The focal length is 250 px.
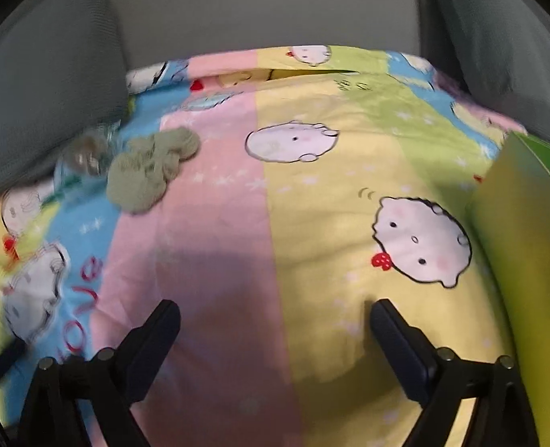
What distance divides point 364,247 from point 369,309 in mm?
36

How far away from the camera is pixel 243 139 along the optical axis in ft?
0.70

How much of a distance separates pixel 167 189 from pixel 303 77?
29.7cm

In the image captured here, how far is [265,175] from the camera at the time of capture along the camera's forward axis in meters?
0.18

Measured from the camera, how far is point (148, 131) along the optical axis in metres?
0.26

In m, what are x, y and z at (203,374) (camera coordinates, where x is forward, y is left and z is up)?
(0.093, 0.033, -0.069)

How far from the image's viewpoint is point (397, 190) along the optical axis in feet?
0.51

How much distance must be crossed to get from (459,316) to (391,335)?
5.3cm

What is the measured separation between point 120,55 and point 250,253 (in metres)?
0.39

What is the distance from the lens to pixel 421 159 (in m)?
0.18

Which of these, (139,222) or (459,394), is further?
(139,222)

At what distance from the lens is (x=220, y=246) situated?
0.457 ft

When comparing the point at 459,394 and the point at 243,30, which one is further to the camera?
the point at 243,30

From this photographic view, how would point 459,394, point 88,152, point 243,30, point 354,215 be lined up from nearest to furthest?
point 459,394 < point 354,215 < point 88,152 < point 243,30

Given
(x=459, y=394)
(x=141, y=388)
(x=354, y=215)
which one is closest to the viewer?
(x=459, y=394)

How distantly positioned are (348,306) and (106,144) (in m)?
0.25

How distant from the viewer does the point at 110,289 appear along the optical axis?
0.13m

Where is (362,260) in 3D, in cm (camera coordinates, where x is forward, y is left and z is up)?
(12.3, -4.6, -1.9)

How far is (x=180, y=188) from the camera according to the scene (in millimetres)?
179

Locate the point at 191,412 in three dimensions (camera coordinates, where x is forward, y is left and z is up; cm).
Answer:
(8.2, 3.8, -8.5)

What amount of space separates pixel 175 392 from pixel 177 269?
0.07 m

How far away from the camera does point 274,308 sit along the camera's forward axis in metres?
0.11

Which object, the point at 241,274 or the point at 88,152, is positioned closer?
the point at 241,274
